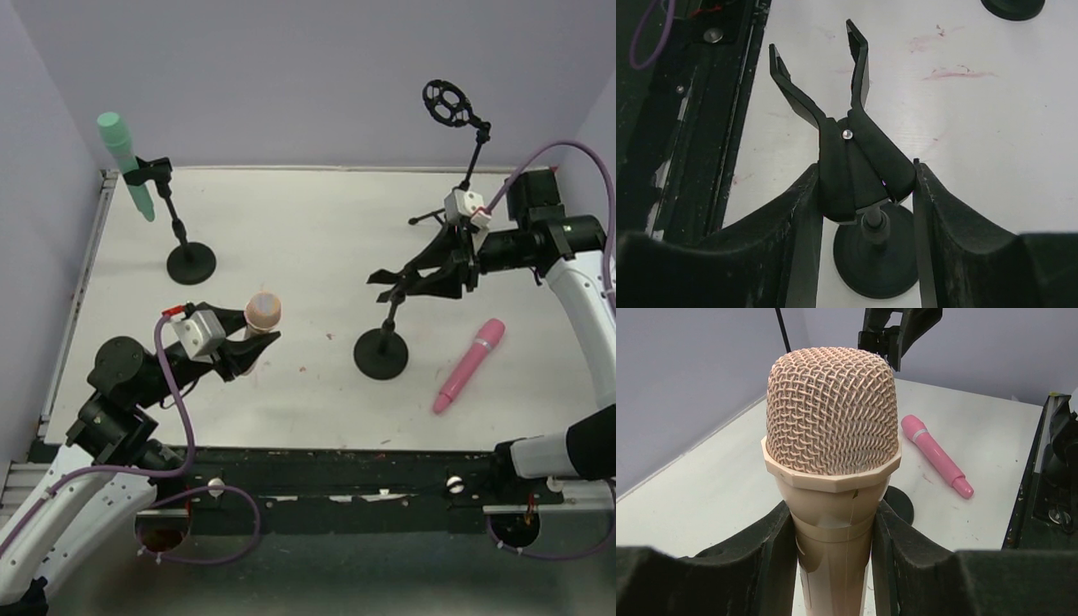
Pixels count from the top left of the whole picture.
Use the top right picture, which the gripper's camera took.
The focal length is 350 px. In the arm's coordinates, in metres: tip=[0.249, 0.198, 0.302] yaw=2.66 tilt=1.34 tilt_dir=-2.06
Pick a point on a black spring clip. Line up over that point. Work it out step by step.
Black spring clip: pixel (855, 156)
Where the gripper would land: (870, 172)
Offset right in the image: about -0.006 m
Offset up in the image: about 0.001 m
Image right, in the arm's axes = (cos(yaw), sin(yaw)) = (cos(2.66), sin(2.66)) = (-0.886, 0.463)
Image up, in the arm's axes = (-sin(yaw), cos(yaw)) = (-0.463, -0.886)
Move = offset right * image right + offset up * image up = -0.006 * (-0.886, 0.463) + 0.001 * (-0.463, -0.886) = (0.005, -0.004) m
New position = tip + move = (0.249, 0.198) + (0.005, -0.004) = (0.254, 0.194) m
Distance to move = sqrt(0.005^2 + (-0.004)^2) = 0.006 m
Lined up before moving (within 0.02 m)? 0.006 < 0.02, so yes
